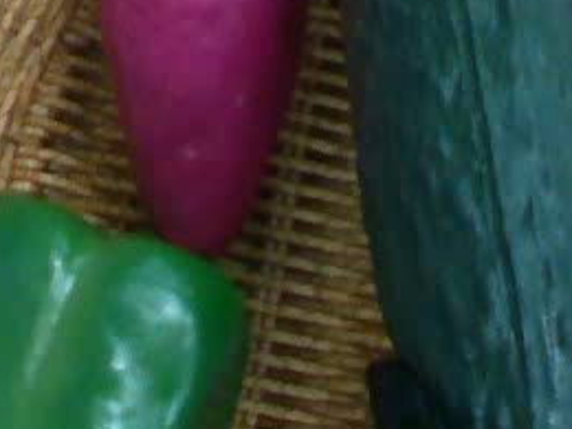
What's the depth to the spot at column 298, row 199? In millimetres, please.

274 mm

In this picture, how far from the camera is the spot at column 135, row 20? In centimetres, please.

24.3 cm

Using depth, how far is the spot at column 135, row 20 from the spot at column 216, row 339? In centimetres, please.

6.0 cm

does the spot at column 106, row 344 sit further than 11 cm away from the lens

yep

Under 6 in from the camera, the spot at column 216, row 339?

nope

